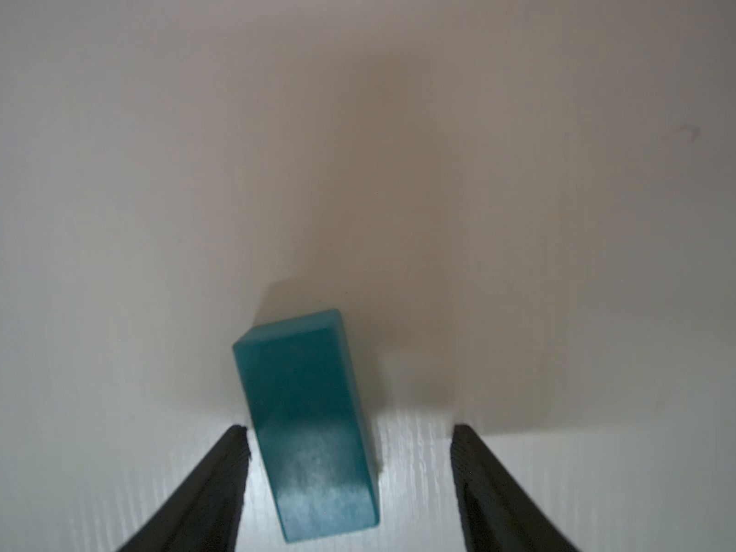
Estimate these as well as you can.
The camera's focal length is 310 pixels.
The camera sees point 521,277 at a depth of 10.6 cm.
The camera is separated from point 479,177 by 10.1 cm.
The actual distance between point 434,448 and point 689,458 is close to 8.8 cm.
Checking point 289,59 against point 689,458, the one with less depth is point 289,59.
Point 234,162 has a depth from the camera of 9.4 cm.
